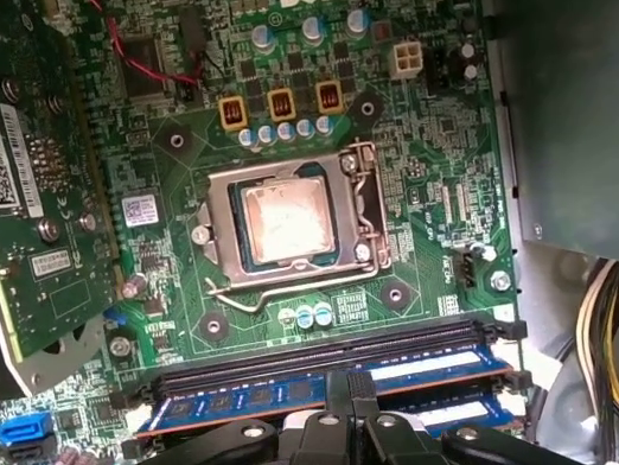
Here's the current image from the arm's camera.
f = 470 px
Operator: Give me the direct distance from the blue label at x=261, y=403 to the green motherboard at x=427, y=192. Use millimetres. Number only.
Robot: 104
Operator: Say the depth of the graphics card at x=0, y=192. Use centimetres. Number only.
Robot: 12.1
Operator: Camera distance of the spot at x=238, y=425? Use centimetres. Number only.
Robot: 11.2
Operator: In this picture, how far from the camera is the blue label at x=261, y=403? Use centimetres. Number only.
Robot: 17.2
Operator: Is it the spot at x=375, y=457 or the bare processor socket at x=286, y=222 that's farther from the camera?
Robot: bare processor socket at x=286, y=222
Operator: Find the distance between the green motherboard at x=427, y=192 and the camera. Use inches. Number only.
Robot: 7.4
